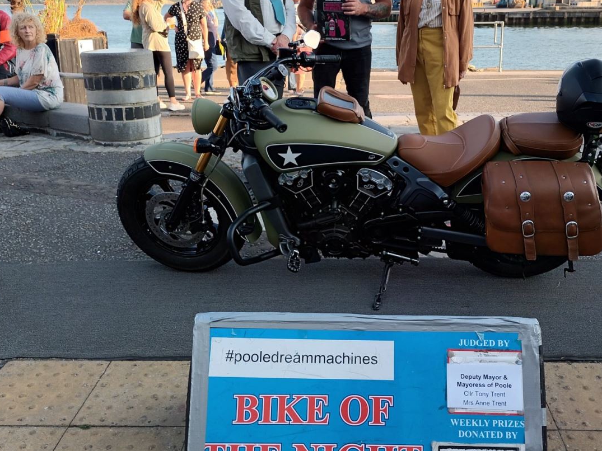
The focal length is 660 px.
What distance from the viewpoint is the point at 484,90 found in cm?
1197

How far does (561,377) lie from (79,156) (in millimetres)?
5634

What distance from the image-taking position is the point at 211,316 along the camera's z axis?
2.19m

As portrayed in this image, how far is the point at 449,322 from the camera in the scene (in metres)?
2.10

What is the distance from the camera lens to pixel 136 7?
9716 mm

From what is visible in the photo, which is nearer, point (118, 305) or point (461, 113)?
point (118, 305)

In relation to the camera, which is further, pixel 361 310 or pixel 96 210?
pixel 96 210

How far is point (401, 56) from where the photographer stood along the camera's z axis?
5.37 m

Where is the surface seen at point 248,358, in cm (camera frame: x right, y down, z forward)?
(-17, 43, 218)

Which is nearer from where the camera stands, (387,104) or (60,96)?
(60,96)

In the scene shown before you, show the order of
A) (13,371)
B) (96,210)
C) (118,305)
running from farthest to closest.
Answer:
(96,210) → (118,305) → (13,371)

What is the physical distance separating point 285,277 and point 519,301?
53.8 inches

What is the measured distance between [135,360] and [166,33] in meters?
7.74

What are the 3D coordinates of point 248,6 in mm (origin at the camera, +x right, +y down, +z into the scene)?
(-377, -1577, 4716)

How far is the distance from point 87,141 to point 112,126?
23.4 inches

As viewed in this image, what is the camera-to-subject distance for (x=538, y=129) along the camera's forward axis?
3.22 meters

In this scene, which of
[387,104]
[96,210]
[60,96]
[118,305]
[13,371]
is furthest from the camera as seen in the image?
[387,104]

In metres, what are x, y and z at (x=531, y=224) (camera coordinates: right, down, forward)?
(1.10, 0.00, 3.09)

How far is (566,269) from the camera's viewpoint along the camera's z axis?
3.64 m

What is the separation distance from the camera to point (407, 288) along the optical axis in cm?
379

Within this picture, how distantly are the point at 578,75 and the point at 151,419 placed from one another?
248cm

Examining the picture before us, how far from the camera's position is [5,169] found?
6691 mm

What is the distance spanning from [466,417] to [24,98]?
7.28 meters
